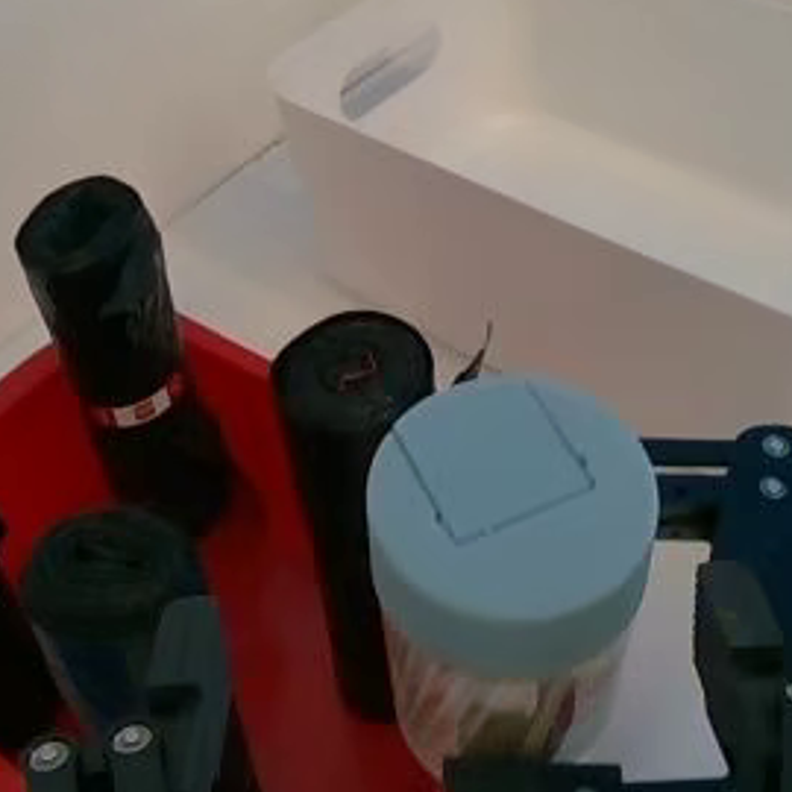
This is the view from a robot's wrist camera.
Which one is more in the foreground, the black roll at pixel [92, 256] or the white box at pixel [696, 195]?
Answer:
black roll
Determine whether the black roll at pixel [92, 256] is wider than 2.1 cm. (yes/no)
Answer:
Yes.
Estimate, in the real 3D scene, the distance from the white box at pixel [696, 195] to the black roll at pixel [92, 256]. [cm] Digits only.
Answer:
36.4
